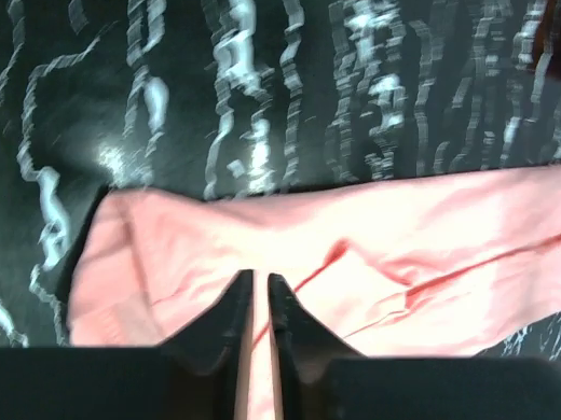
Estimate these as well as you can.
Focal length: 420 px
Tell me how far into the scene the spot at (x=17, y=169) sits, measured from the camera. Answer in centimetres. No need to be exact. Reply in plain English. The range from the camera to the spot at (x=17, y=169) is 20 cm.
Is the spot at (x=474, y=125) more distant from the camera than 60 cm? nope
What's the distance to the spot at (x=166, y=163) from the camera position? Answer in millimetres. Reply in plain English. The distance from the camera to the spot at (x=166, y=163) is 242 mm.
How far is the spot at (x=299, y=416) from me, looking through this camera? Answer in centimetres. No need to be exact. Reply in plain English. The camera is separated from the spot at (x=299, y=416) by 4 cm.
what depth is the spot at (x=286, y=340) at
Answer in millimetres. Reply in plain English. Along the camera's viewing axis, the spot at (x=286, y=340) is 83 mm out.
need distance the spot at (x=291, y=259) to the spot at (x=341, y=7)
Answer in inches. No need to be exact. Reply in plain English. Between the spot at (x=291, y=259) and the spot at (x=341, y=7), the distance is 7 in.
